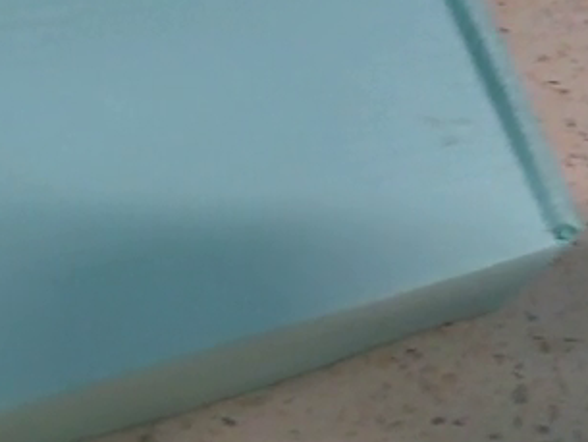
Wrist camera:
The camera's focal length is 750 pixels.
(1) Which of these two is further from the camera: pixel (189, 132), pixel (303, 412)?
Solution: Pixel (303, 412)
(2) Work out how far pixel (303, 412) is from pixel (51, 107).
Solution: 8.1 cm
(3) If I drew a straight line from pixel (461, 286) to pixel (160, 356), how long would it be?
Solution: 6.0 cm
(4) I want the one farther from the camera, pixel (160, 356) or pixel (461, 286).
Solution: Pixel (461, 286)
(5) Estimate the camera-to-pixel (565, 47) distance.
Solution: 22.2 cm
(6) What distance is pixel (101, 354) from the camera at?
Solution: 12.3 cm
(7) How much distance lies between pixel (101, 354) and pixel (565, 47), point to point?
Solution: 16.7 cm
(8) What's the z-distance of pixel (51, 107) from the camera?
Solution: 13.9 cm
